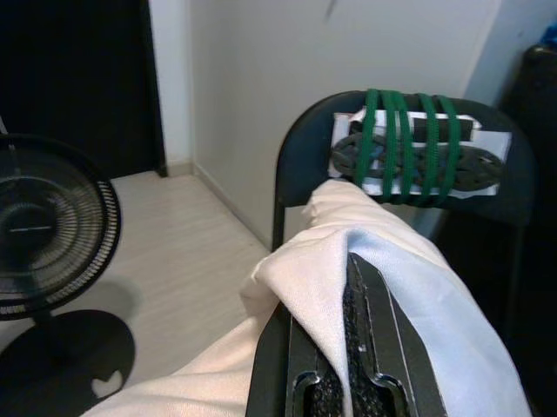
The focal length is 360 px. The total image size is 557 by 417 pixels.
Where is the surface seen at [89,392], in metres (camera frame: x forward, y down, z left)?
(0.850, 0.452, 0.473)

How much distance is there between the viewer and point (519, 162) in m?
0.574

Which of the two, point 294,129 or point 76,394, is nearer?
point 294,129

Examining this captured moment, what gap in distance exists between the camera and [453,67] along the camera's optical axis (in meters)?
0.617

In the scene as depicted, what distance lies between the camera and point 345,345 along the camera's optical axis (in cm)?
7.0

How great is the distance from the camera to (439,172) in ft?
1.796

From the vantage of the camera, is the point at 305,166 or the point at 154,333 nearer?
the point at 305,166

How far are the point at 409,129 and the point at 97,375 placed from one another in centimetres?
92.2

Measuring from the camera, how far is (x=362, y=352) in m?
0.068

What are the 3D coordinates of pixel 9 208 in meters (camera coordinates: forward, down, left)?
(0.632, 0.003, 0.497)

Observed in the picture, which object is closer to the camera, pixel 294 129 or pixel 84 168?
pixel 294 129

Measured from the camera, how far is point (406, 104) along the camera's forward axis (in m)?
0.555

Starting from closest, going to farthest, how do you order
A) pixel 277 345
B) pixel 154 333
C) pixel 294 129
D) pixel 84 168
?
pixel 277 345
pixel 294 129
pixel 84 168
pixel 154 333

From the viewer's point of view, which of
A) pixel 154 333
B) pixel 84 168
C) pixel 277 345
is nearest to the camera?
pixel 277 345

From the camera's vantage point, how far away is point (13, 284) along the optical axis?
0.662m

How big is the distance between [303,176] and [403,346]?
51.3 cm

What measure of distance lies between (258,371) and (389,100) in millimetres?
556

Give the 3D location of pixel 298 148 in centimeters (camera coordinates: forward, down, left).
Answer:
(56.9, -9.4, -2.5)

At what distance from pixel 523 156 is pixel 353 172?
289 mm

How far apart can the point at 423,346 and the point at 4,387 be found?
3.646ft

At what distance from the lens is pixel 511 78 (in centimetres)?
67.3

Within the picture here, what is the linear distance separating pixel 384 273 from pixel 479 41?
24.62 inches

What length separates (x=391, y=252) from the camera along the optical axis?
4.33 inches
